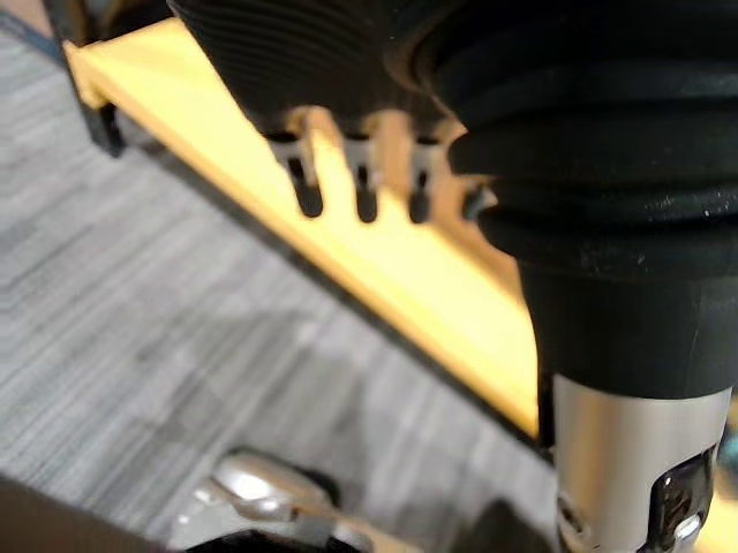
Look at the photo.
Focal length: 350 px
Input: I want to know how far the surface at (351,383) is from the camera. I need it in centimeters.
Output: ~57.9 cm.
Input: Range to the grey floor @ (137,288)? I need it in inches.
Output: ~19.7 in.
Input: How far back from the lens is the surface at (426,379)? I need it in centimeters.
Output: ~63.7 cm.
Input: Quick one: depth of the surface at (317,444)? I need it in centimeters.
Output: ~52.7 cm.
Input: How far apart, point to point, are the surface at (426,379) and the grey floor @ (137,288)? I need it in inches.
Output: ~19.0 in.
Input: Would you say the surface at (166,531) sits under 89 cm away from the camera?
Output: Yes.
